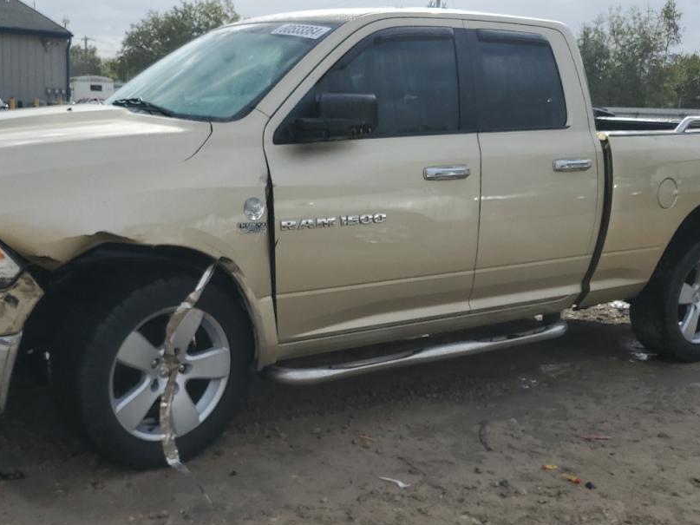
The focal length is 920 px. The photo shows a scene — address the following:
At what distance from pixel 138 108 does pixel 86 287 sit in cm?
111

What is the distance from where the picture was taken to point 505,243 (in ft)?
15.2

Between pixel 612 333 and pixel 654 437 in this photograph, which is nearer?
pixel 654 437

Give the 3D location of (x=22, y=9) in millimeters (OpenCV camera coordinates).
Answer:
(-12841, -9946, 35900)

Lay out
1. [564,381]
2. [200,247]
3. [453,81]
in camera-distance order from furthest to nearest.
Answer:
[564,381], [453,81], [200,247]

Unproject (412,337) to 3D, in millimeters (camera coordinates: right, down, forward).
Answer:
(325, 394, 4800)

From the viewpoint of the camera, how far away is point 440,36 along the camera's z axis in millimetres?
4535

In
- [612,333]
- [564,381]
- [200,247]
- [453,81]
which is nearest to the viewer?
[200,247]

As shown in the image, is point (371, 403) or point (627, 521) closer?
point (627, 521)

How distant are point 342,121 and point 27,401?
2.11 meters

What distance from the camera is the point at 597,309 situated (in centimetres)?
725

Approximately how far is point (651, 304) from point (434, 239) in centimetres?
202

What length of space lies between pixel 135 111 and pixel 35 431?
1543mm

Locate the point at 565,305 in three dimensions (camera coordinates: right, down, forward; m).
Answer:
(1.20, 0.24, 5.17)

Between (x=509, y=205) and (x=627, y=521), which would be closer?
(x=627, y=521)

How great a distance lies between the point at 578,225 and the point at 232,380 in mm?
2124

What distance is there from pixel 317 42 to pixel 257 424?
1.82 m

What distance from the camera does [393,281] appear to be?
14.0 ft

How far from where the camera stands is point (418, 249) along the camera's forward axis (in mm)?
4294

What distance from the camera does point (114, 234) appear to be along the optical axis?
3.45 meters

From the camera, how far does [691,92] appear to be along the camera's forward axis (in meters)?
50.0

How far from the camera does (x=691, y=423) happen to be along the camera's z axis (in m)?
4.83

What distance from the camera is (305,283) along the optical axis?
13.1ft
